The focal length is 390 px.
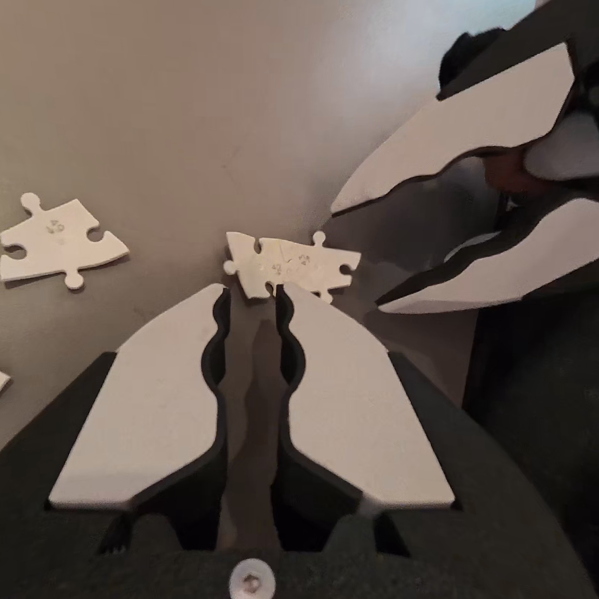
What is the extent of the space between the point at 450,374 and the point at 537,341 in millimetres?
52

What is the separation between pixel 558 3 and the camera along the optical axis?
142 millimetres

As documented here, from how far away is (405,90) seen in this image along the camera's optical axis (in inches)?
9.71

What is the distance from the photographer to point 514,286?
0.16 m

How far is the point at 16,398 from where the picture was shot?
0.11m

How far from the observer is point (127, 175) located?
0.472 ft

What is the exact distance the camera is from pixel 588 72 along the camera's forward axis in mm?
154

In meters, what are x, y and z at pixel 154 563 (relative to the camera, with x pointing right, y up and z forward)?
(-0.019, -0.035, 0.047)

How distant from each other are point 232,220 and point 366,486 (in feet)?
0.41

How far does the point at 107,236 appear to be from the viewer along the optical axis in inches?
5.21

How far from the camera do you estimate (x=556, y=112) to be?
0.15 meters

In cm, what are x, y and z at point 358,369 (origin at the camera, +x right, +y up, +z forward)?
(1.3, -1.7, 9.0)

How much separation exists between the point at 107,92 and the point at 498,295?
0.17m

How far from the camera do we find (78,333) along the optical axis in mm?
123

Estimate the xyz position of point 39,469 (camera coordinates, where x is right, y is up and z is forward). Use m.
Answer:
(-0.046, -0.030, 0.061)
